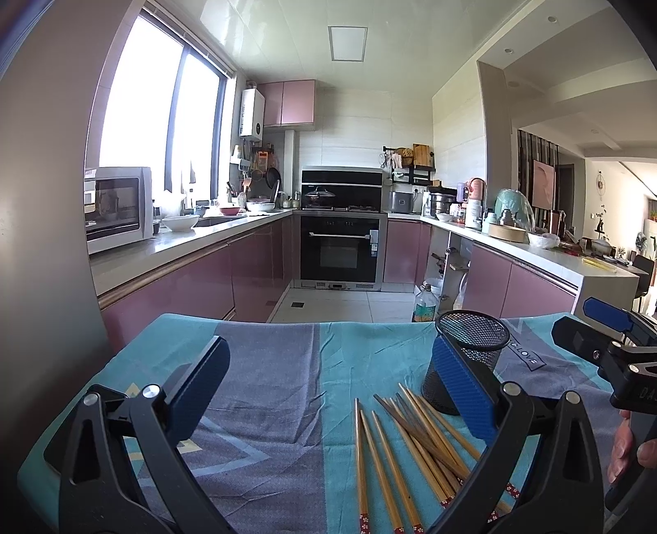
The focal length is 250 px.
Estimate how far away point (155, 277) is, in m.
0.546
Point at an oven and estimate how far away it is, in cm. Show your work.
Location: (343, 249)
Endpoints: (300, 249), (384, 252)
Size in the image = sqrt((384 - 300)^2 + (252 - 249)^2) = 84 px
Physical size: about 80.4 cm
Depth = focal length * physical size / size in the image = 250 * 80.4 / 84 = 239.3 cm
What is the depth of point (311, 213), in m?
2.339
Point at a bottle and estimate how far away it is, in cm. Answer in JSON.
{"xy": [425, 307], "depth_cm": 175.2}
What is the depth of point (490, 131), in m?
1.408
